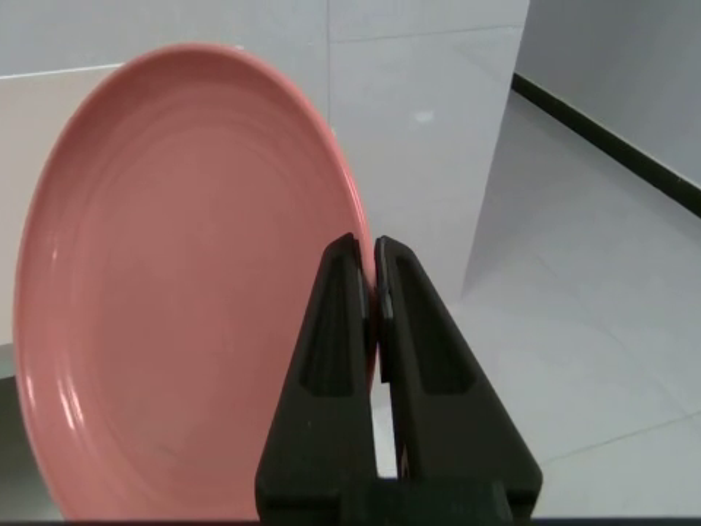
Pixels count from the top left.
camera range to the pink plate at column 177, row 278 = 17.0 cm
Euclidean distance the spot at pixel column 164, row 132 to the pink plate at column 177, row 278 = 5.2 cm
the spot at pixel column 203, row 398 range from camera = 16.6 cm
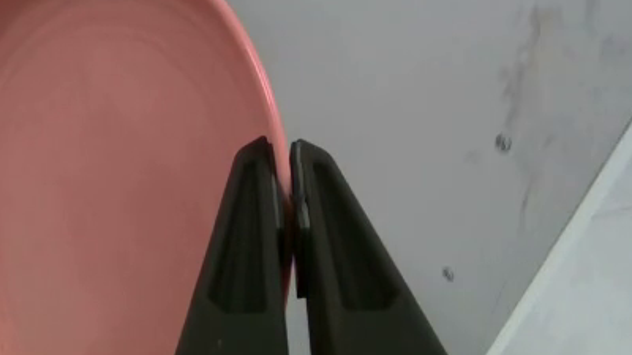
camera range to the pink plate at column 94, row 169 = 15.9 cm
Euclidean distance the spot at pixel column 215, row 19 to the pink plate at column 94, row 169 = 6.9 cm
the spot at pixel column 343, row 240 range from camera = 10.0 cm
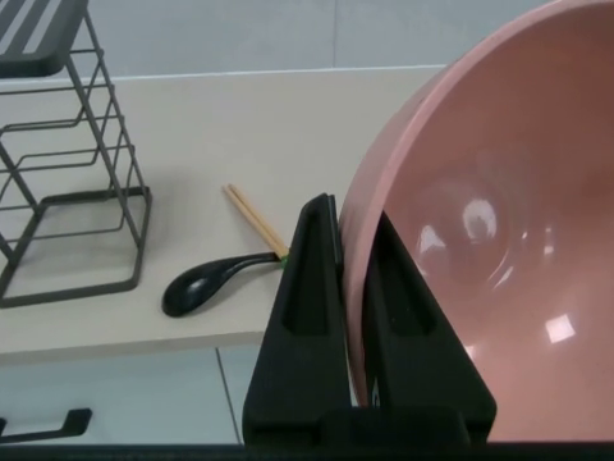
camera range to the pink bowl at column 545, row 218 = 16.3 cm
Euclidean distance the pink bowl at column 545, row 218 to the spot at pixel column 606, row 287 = 3.4 cm
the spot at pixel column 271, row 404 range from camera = 6.3 cm
